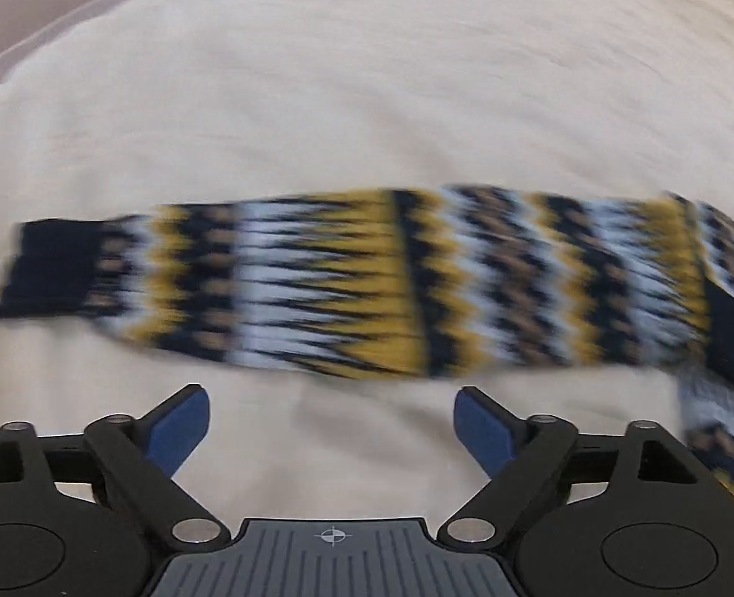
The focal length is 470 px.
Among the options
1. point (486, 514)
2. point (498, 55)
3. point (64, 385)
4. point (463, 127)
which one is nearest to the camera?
point (486, 514)

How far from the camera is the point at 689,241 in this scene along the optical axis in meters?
0.283

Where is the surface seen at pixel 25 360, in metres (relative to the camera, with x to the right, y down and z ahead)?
(-0.180, 0.034, 0.195)

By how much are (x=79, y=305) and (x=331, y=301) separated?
0.140 m

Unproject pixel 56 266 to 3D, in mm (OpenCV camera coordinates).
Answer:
(-179, -18, 225)

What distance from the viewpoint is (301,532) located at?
0.202 feet

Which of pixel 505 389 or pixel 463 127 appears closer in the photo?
pixel 505 389

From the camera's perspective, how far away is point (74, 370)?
0.201 meters

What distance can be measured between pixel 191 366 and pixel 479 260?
166mm

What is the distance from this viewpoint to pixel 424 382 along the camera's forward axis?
0.234 m

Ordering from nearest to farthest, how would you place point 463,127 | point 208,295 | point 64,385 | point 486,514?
point 486,514 → point 64,385 → point 208,295 → point 463,127

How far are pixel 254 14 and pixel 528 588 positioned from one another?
49.6cm

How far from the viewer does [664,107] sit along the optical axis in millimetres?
407

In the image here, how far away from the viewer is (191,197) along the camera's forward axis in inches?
10.74

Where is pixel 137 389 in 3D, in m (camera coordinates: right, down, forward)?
(-0.112, 0.046, 0.205)

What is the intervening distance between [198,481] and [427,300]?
5.87 inches

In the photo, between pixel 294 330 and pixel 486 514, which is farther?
pixel 294 330

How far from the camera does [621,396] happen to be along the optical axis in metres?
0.239

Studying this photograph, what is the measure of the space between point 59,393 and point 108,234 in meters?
0.101

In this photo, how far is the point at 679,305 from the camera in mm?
260

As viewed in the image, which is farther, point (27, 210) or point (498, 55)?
point (498, 55)

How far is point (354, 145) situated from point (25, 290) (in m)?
0.233

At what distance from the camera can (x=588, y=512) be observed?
0.209 feet
